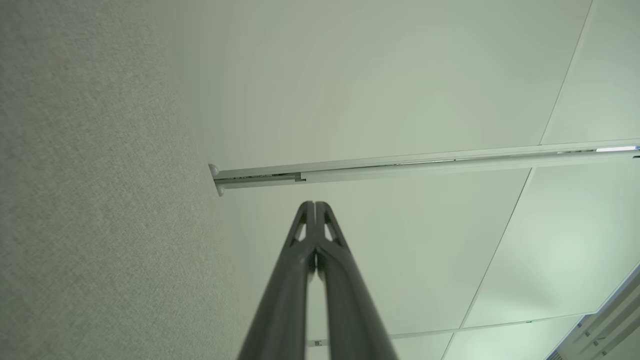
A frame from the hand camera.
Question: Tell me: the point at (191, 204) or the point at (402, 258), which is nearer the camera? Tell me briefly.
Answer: Should be the point at (191, 204).

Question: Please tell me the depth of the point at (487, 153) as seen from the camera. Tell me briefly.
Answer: It's 70.1 centimetres away.

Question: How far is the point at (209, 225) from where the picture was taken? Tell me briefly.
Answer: Somewhere near 33.3 centimetres.

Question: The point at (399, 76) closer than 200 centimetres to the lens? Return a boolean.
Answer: True

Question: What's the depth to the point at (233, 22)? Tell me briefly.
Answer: Around 54.6 centimetres.

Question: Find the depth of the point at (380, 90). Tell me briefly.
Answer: Somewhere near 63.7 centimetres.

